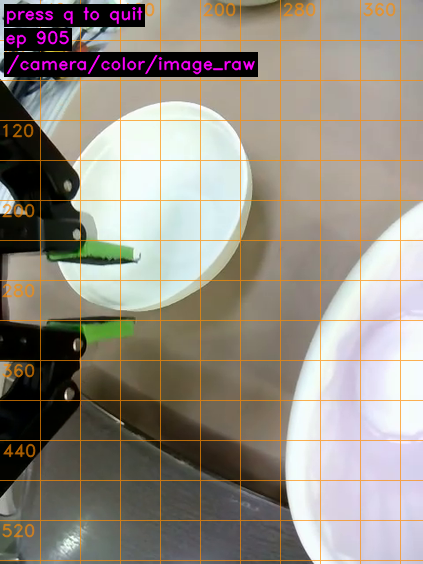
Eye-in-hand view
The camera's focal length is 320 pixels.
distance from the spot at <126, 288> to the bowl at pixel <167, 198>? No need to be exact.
6 cm.

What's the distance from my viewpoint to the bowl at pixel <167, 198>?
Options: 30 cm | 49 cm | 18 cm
18 cm

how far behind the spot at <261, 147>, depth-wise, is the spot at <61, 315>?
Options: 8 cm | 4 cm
4 cm

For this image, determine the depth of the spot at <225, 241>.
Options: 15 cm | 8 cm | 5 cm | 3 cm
15 cm

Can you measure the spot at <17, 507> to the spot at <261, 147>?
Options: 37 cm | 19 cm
37 cm

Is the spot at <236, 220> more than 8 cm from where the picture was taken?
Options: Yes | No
Yes

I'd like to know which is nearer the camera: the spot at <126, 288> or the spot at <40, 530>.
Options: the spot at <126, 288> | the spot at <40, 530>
the spot at <126, 288>

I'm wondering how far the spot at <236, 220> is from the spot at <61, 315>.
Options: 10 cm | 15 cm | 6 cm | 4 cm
15 cm

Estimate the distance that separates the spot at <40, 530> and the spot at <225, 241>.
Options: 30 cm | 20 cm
30 cm

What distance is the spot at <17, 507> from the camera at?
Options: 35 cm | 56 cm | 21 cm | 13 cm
21 cm

